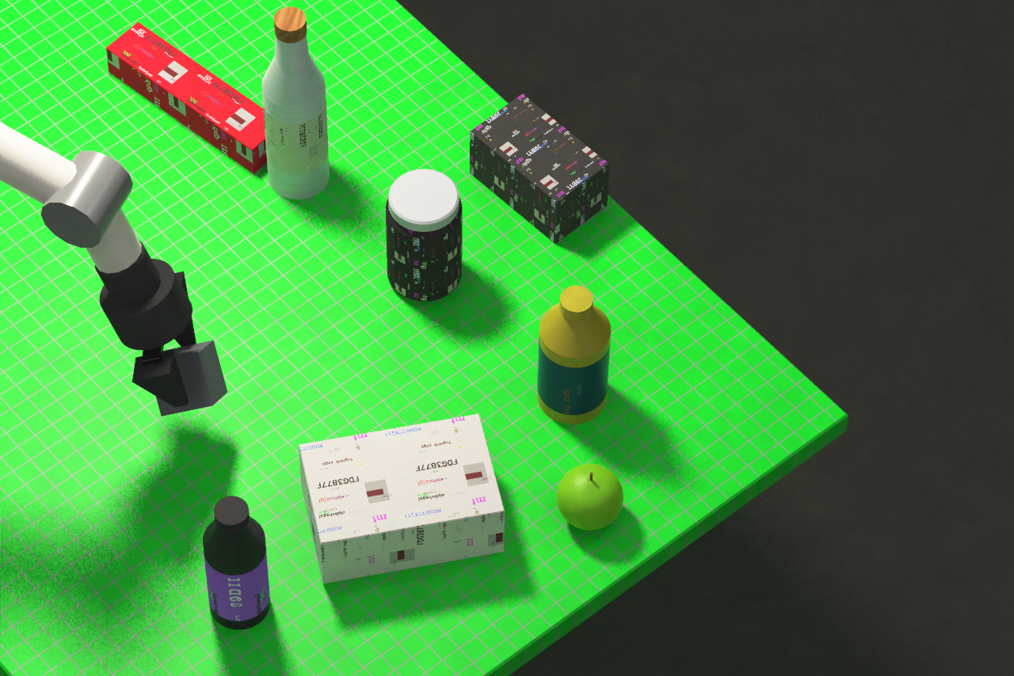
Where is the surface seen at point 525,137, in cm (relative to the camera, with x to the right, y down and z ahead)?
(1.8, -19.3, 336.1)

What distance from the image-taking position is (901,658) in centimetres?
381.0

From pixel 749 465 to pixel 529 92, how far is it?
1.155m

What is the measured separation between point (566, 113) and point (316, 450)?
1.204 meters

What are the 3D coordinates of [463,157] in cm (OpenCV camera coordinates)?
(-4.2, -17.7, 342.9)

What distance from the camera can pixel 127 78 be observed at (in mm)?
3469

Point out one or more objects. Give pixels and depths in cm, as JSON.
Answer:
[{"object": "box", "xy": [402, 498], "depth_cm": 311.1}]

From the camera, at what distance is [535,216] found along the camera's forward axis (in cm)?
336.4

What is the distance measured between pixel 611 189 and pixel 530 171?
2.821 feet

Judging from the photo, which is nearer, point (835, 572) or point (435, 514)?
point (435, 514)

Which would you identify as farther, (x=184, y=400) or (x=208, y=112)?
(x=208, y=112)

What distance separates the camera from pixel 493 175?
133.08 inches

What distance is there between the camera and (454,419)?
316.2cm

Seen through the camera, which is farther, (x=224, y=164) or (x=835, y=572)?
(x=835, y=572)

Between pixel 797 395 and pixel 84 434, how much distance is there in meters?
0.664

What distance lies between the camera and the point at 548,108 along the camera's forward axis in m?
4.262

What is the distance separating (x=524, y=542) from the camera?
3.166 metres

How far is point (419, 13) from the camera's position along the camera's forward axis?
4350 millimetres
